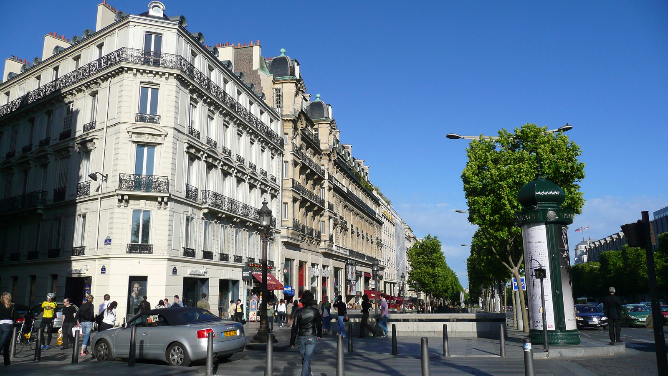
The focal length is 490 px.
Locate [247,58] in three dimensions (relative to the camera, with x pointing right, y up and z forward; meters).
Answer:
(-7.42, 11.15, 42.53)

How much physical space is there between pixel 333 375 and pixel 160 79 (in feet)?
70.1

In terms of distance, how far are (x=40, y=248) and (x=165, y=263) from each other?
9572 millimetres

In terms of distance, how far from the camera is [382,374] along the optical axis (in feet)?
35.2

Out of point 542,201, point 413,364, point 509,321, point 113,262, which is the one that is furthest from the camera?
point 509,321

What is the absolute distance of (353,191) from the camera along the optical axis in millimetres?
64438

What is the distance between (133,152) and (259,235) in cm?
1385

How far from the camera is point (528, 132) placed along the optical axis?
90.2 ft

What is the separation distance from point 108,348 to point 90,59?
21.6m

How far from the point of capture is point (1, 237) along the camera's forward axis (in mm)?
32438

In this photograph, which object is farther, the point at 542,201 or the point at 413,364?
the point at 542,201

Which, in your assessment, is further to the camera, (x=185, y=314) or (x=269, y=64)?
(x=269, y=64)

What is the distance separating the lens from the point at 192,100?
29047 millimetres

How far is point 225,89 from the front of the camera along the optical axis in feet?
110

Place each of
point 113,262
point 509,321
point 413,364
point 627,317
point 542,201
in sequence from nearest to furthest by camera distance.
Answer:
point 413,364 < point 542,201 < point 113,262 < point 627,317 < point 509,321

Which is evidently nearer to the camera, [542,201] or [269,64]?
[542,201]

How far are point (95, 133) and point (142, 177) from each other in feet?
14.6

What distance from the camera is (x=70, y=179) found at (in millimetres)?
28500

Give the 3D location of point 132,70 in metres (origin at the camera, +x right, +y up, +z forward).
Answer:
(-10.82, 6.31, 26.56)

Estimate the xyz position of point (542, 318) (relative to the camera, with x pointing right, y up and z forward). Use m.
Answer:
(6.02, -3.78, 14.28)

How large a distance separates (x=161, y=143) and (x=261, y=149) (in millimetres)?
12172

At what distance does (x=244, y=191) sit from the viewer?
34.8 meters

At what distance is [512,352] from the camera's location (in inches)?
560
